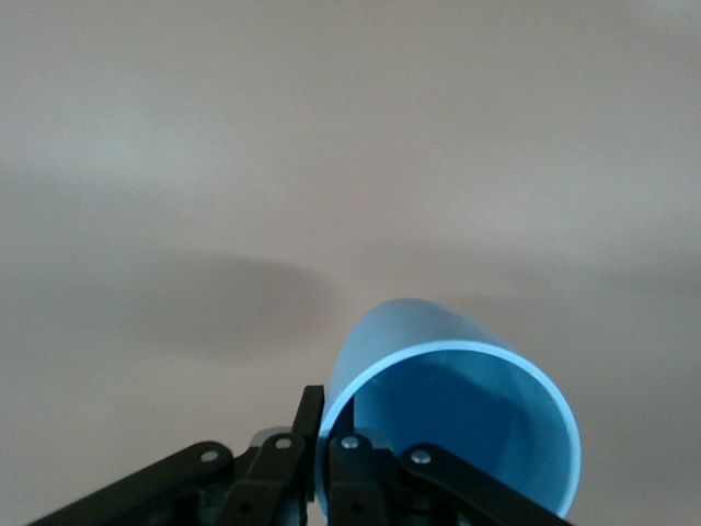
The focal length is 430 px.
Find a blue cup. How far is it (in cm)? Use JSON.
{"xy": [429, 377], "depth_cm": 22.9}
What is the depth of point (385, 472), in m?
0.112
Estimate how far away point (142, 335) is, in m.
0.318
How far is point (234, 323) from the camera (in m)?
0.321
